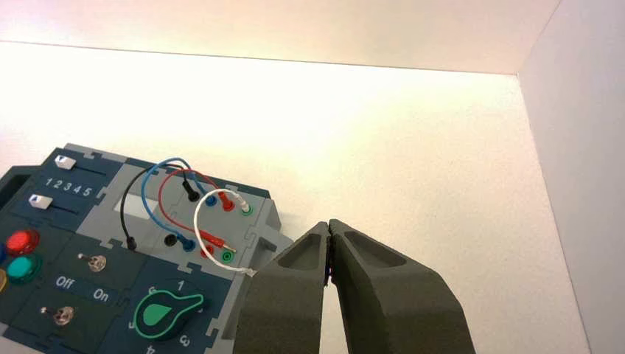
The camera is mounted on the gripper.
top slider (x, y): <66, 163>
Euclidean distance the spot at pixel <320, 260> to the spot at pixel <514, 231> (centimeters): 43
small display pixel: No small display in view.
